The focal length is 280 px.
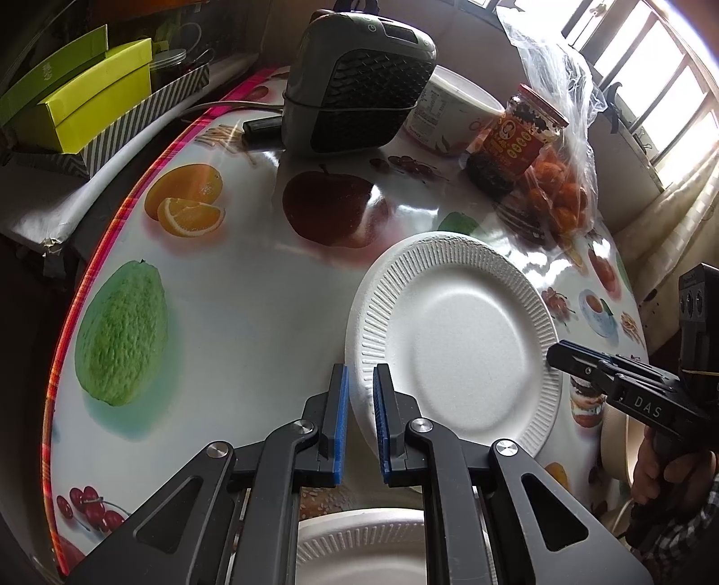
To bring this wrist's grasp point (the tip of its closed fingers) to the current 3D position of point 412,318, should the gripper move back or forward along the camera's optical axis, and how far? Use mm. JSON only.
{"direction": "forward", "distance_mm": 28}

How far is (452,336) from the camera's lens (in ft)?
0.54

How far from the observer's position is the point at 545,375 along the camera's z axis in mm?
166

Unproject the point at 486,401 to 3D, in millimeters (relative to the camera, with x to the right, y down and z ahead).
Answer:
(81, 62, 152)

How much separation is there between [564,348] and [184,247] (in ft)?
0.90

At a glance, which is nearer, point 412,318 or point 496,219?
point 412,318

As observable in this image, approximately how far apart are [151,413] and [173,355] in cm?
3.6

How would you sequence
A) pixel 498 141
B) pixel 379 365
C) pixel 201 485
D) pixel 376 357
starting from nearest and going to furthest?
pixel 201 485, pixel 379 365, pixel 376 357, pixel 498 141

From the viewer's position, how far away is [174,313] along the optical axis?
0.445 feet

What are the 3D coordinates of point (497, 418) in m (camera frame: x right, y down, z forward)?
(0.090, 0.074, 0.150)

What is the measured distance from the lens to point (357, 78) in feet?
0.47

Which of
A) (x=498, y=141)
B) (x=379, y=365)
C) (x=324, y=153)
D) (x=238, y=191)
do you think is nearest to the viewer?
(x=379, y=365)

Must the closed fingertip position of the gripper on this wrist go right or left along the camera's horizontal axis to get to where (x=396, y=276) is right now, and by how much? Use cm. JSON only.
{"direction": "right", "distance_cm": 2.2}

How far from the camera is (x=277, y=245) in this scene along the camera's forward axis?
0.17 metres

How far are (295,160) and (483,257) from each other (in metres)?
0.17

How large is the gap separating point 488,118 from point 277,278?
0.27m

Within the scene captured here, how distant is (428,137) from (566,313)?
251mm

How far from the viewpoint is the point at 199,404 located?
12.2cm

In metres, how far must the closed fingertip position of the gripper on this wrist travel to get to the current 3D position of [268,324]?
0.06

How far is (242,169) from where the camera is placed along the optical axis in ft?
0.63

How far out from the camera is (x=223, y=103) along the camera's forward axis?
0.721 feet

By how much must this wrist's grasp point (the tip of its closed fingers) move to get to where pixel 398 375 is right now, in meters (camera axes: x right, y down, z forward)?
(0.022, 0.004, 0.012)

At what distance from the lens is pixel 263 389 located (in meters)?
0.14

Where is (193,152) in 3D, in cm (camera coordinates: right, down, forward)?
(-14.5, -13.2, 18.6)

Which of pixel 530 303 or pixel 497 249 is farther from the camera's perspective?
pixel 497 249

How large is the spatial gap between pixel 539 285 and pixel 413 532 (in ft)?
0.81

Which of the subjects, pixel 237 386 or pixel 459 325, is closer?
pixel 237 386
